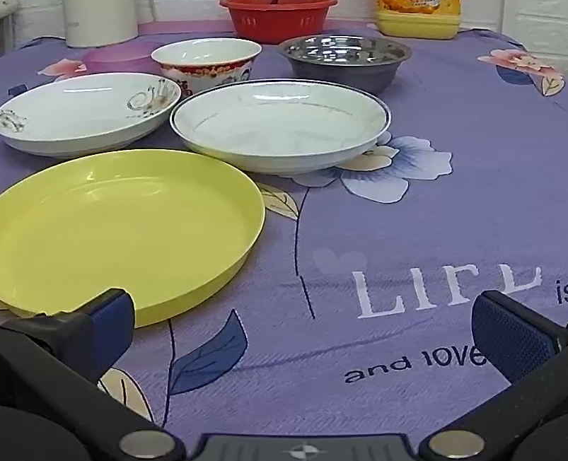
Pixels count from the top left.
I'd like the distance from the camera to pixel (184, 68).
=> about 46.8 centimetres
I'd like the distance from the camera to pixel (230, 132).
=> about 43.7 centimetres
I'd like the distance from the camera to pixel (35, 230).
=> about 31.6 centimetres
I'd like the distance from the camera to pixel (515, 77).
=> about 57.6 centimetres
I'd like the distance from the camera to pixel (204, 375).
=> about 21.9 centimetres
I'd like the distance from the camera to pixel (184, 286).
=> about 27.0 centimetres
